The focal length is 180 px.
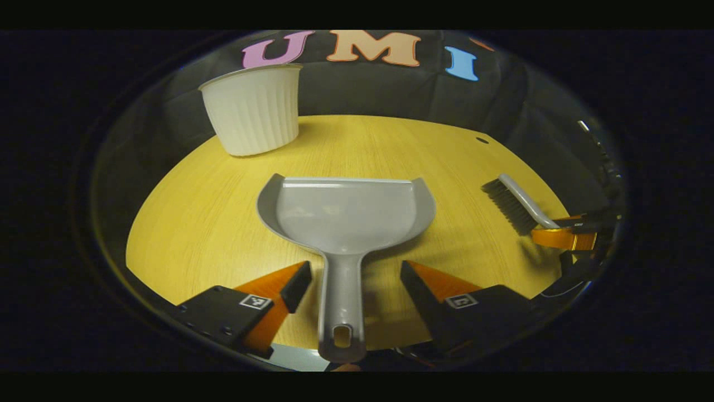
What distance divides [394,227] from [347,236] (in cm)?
4.8

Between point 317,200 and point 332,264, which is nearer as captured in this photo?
point 332,264

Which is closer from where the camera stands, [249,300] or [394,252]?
[249,300]

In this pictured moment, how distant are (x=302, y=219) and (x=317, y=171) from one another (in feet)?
0.335

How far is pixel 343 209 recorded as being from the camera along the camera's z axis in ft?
0.626

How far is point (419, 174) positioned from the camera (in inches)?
10.10

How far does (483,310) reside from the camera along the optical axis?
0.165ft

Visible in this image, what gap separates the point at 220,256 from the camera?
0.141 meters

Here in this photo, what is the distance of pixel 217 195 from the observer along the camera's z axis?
8.23 inches

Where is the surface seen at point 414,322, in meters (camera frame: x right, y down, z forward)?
(0.049, 0.110, 0.111)

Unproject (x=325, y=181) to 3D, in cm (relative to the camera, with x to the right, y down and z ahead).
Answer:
(-3.6, -3.1, 20.5)

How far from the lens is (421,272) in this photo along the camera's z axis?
10.6 cm

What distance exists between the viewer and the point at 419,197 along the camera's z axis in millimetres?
191

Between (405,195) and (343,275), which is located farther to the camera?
(405,195)

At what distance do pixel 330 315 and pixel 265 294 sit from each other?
1.76 inches

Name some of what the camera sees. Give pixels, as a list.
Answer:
- desktop [184,223]

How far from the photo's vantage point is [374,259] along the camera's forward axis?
0.512ft

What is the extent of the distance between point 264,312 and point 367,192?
171mm
